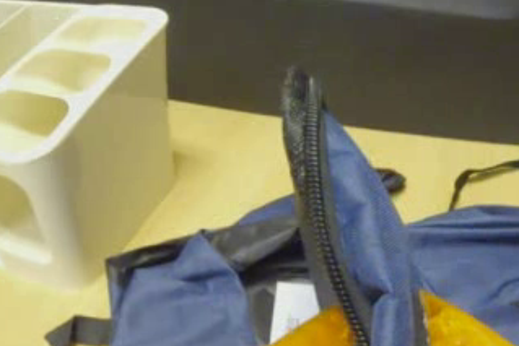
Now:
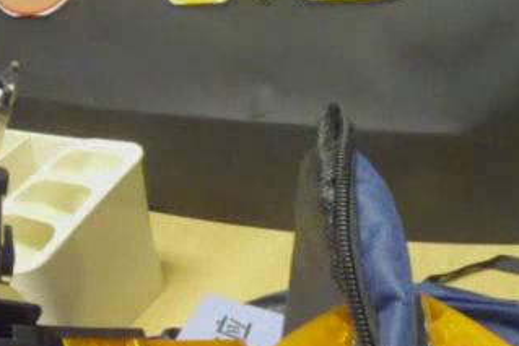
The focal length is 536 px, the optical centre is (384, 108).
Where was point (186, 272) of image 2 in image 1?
[198, 163]
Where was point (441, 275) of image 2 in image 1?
[474, 171]
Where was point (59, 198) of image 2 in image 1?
[66, 73]
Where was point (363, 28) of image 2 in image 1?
out of view
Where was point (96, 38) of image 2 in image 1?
out of view
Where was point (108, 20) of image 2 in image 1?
out of view
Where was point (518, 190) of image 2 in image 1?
out of view
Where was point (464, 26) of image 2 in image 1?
out of view
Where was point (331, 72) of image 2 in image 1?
out of view
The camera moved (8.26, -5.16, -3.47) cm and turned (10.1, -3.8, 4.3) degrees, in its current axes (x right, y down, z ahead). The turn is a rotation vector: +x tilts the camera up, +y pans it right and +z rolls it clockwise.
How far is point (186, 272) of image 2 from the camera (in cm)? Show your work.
Same point in image 1: (198, 163)
Lens distortion: too large to triangulate
Estimated depth ≈ 60.5 cm
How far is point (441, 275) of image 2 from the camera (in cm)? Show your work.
Same point in image 1: (474, 171)
Lens distortion: too large to triangulate
Estimated depth ≈ 60.2 cm
